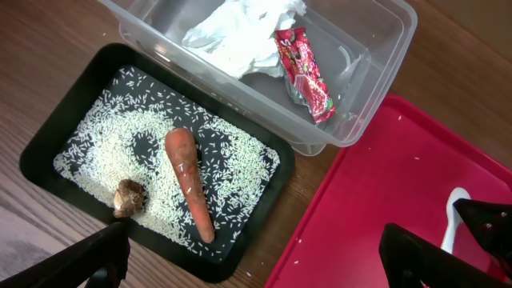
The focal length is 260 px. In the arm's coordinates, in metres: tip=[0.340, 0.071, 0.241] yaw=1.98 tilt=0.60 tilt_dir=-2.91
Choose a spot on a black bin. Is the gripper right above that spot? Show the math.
Black bin: at (48, 137)
Where the gripper would land: (232, 195)
Offset right in the picture ≈ -0.214 m
Offset up in the picture ≈ 0.067 m
Picture right, in the arm's axes = (cos(yaw), sin(yaw)) = (cos(1.98), sin(1.98)) = (-0.398, 0.917)
Picture up, in the arm's axes = (-sin(yaw), cos(yaw)) = (-0.917, -0.398)
Move = offset right × picture right + offset up × picture up = -0.214 × (-0.398, 0.917) + 0.067 × (-0.917, -0.398) = (0.024, -0.223) m
Goal = tip + move = (0.340, 0.071) + (0.024, -0.223) = (0.364, -0.152) m
Length of the move = √(0.024² + (-0.223)²) = 0.224 m
Lined up (within 0.02 m)? 0.224 ≥ 0.02, so no
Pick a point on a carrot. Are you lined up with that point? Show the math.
Carrot: at (188, 180)
Where the gripper would land: (232, 195)
Offset right in the picture ≈ -0.053 m
Offset up in the picture ≈ 0.020 m
Picture right, in the arm's axes = (cos(yaw), sin(yaw)) = (cos(1.98), sin(1.98)) = (-0.398, 0.917)
Picture up, in the arm's axes = (-sin(yaw), cos(yaw)) = (-0.917, -0.398)
Move = offset right × picture right + offset up × picture up = -0.053 × (-0.398, 0.917) + 0.020 × (-0.917, -0.398) = (0.003, -0.057) m
Goal = tip + move = (0.340, 0.071) + (0.003, -0.057) = (0.343, 0.014) m
Length of the move = √(0.003² + (-0.057)²) = 0.057 m
Lined up (within 0.02 m)? 0.057 ≥ 0.02, so no
